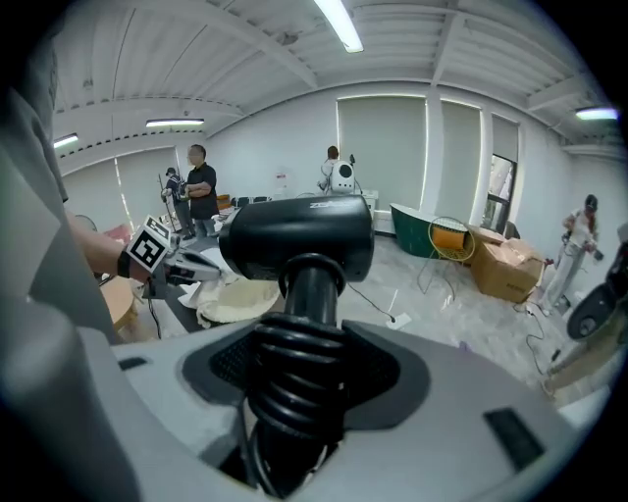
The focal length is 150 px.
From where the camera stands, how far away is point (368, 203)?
2113mm

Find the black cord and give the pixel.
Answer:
(293, 383)

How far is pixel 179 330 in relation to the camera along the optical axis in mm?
312

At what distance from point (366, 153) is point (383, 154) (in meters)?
0.295

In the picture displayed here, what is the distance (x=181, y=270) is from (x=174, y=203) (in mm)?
3894

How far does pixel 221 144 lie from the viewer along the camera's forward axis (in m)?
3.366

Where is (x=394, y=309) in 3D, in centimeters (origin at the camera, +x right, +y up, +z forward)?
(82.4, -54.4, 119.0)

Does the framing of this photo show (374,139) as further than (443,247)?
Yes

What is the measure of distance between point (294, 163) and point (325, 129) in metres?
0.906

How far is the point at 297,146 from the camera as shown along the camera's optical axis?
8.677ft

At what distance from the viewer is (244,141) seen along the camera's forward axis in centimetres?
304.7

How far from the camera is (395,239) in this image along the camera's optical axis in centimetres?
250.5

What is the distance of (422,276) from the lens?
1535mm

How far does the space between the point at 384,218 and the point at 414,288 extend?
153.9 centimetres

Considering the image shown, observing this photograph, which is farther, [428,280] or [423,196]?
[423,196]

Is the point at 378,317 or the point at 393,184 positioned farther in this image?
the point at 393,184

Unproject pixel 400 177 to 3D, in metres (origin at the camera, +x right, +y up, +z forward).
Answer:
(1.673, 1.282, 2.180)

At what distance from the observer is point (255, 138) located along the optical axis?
2.902m
